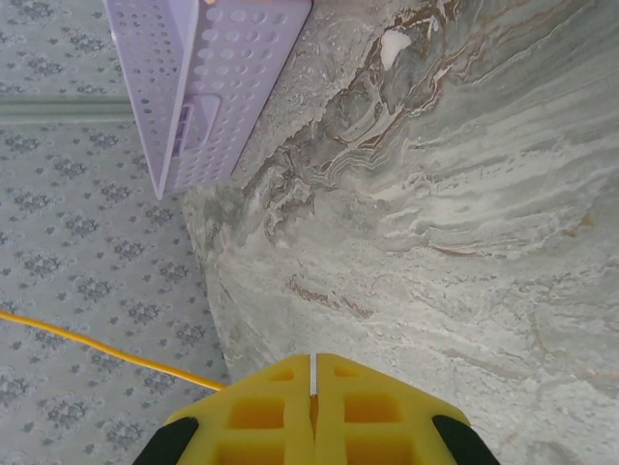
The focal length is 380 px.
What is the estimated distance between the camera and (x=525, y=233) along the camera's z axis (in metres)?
0.157

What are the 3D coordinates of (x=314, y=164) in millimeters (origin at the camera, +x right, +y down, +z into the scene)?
(3, -51, 284)

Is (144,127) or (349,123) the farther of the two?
(144,127)

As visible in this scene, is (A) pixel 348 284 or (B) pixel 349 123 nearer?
(B) pixel 349 123

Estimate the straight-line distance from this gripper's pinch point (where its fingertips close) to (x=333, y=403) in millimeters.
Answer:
25

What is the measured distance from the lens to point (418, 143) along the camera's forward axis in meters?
0.197

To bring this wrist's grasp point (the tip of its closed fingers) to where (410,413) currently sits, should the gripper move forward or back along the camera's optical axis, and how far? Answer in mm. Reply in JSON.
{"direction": "back", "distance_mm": 29}

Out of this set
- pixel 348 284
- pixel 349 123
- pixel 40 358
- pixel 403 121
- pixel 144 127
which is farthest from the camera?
pixel 40 358

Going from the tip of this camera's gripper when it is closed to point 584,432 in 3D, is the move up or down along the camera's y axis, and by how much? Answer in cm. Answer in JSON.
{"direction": "down", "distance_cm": 4.5}

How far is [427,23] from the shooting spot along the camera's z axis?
0.589 feet

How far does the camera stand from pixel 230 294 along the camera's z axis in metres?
0.516

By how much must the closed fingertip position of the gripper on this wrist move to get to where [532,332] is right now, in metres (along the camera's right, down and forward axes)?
(0.095, 0.008, 0.069)

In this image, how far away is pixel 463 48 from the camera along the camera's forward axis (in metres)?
0.166

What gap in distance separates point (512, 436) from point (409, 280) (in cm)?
9.0

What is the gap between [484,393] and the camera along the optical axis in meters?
0.190

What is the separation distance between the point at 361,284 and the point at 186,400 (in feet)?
1.600

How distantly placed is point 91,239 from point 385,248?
59.5 centimetres

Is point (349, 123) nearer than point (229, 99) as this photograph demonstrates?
Yes

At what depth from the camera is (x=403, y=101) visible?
0.200m

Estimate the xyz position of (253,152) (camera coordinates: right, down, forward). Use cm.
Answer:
(-5.6, -7.9, 37.0)

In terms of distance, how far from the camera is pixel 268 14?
0.238 m

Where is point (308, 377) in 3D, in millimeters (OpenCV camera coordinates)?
(-1, 30, 79)

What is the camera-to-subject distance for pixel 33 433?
1.704 ft

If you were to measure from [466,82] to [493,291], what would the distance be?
9.6 centimetres

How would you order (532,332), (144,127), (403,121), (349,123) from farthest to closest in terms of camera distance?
(144,127) > (349,123) > (403,121) > (532,332)

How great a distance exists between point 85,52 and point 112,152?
0.176m

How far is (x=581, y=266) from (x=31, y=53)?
777mm
